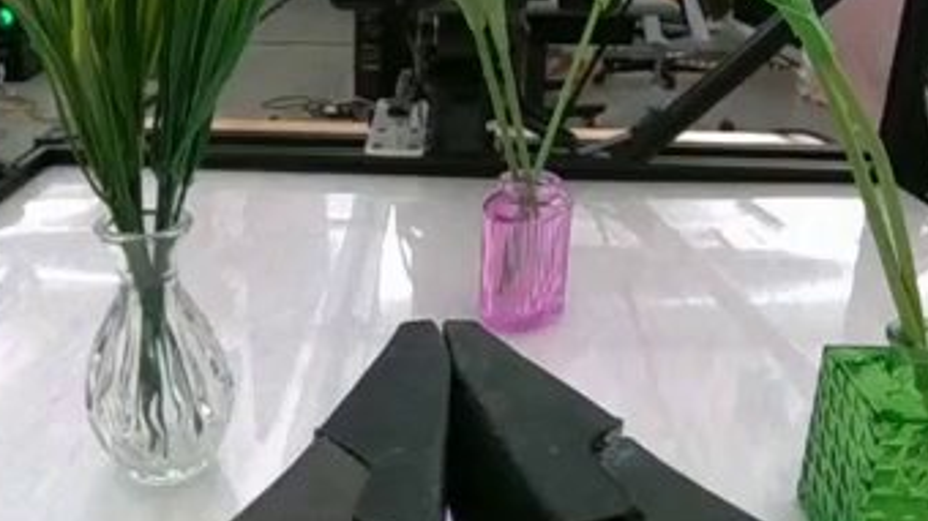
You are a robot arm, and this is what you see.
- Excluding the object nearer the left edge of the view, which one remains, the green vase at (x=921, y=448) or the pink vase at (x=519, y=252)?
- the green vase
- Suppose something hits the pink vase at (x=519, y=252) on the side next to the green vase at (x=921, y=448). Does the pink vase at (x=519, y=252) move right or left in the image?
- left
